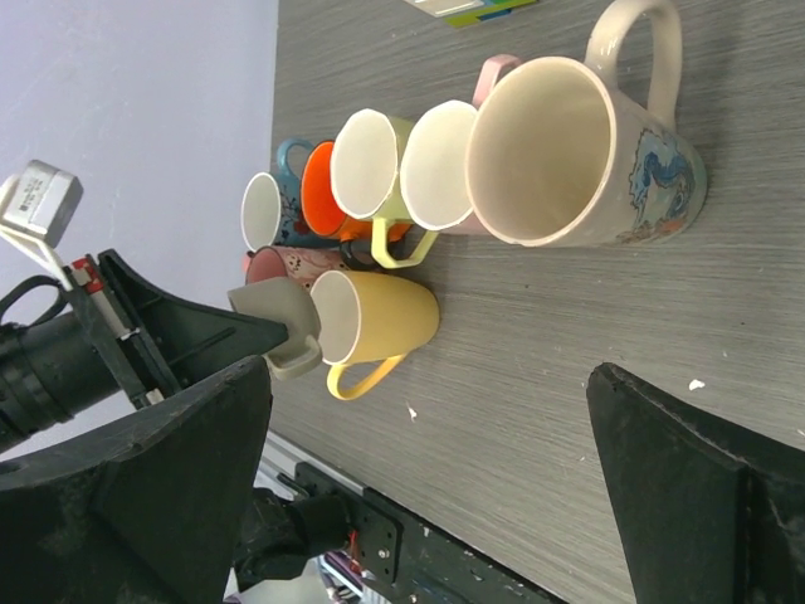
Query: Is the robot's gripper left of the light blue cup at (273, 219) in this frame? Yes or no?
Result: no
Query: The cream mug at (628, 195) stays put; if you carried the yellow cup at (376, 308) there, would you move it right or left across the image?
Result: right
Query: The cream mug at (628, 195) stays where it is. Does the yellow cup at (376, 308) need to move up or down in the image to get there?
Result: up
